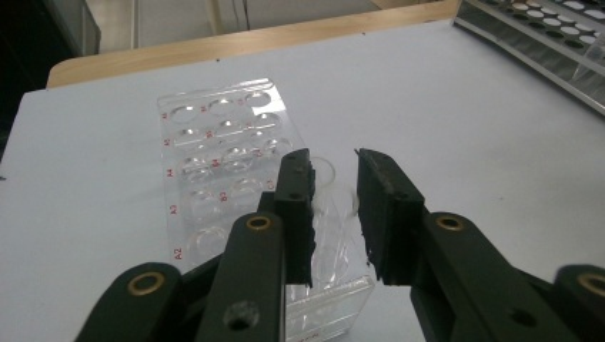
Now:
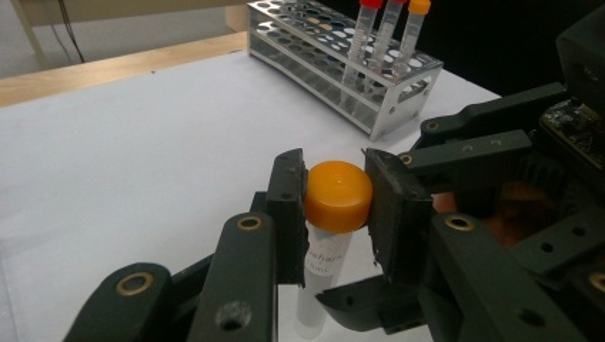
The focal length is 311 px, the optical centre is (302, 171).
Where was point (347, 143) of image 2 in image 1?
[574, 126]
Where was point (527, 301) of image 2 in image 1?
on the gripper
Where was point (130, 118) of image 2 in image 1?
[352, 72]
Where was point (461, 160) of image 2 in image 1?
out of view
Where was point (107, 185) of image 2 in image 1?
[345, 126]
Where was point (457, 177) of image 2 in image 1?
out of view
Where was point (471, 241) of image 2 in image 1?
on the gripper
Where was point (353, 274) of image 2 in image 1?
[604, 257]
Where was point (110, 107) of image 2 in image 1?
[334, 60]
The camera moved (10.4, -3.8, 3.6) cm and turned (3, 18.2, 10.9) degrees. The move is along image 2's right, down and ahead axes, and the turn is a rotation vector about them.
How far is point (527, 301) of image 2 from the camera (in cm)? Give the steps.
Match in image 1: it moves with the camera, so can't triangulate
Depth by eye: about 4.9 cm
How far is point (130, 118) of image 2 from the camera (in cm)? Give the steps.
Match in image 1: (352, 72)
Lens distortion: small
Without the rotation = (352, 72) rotated by (-3, -18.2, -10.9) degrees = (235, 91)
Shift in x = 235 - 130 = 105 px
Pixels from centre = 235 - 302 = -67 px
Depth = (focal length * move right - pixels from centre * move ahead) / shift = (311 * 10.4 - (-67) * 3.6) / 105 = (3234.4 - (-241.2)) / 105 = 3475.6 / 105 = 33.1 cm
